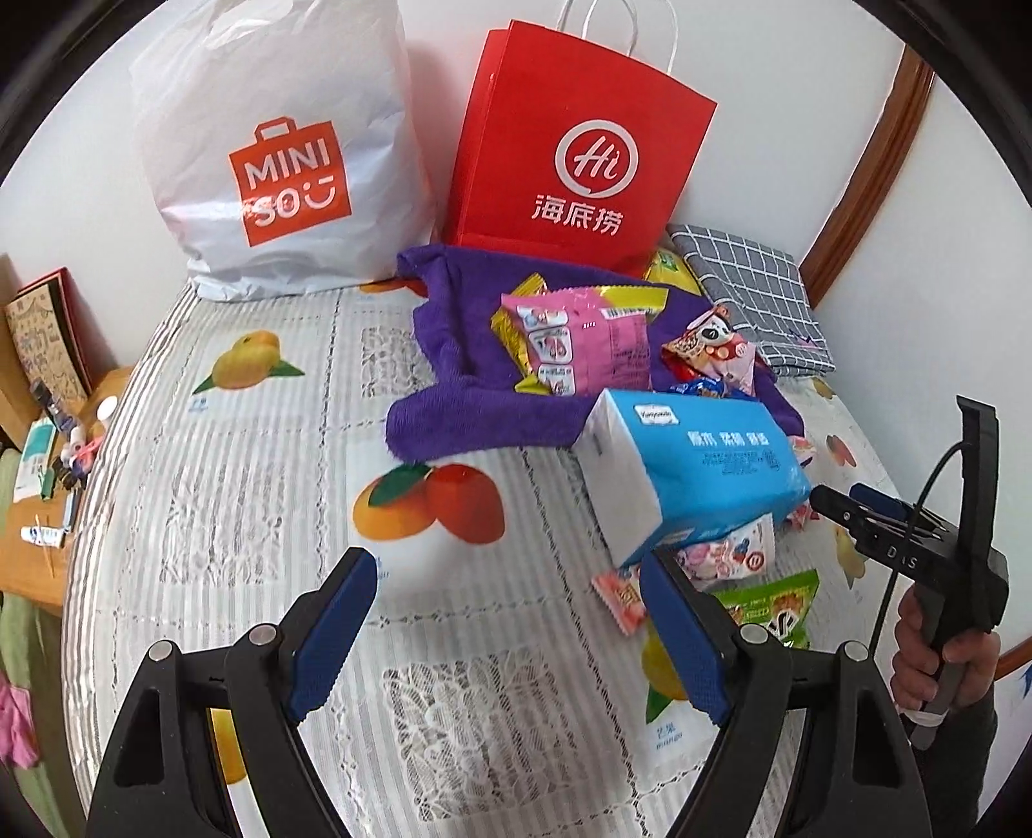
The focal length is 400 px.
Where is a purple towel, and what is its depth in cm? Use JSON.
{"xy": [475, 409], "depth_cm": 21.9}
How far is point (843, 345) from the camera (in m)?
0.550
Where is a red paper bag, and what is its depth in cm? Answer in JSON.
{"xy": [578, 146], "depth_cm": 27.9}
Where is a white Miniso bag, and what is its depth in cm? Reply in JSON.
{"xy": [291, 152], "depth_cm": 19.9}
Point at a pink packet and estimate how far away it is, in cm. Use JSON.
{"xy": [585, 347], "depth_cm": 22.2}
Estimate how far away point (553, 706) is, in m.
0.156
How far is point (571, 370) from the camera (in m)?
0.230
